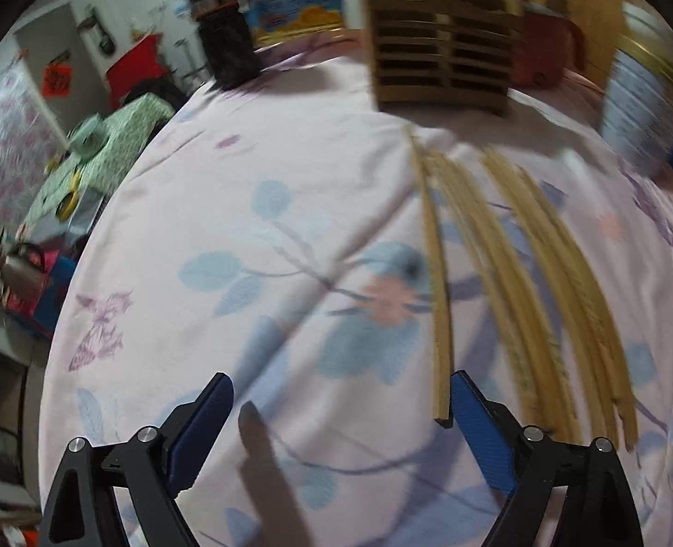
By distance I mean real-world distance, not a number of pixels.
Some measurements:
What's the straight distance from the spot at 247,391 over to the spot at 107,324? 12.4 cm
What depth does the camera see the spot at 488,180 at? 17.5 cm
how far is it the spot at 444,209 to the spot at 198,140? 25.4 cm
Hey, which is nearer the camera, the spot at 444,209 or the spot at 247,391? the spot at 247,391
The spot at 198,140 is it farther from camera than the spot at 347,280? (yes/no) yes
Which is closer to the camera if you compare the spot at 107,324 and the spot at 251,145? the spot at 107,324
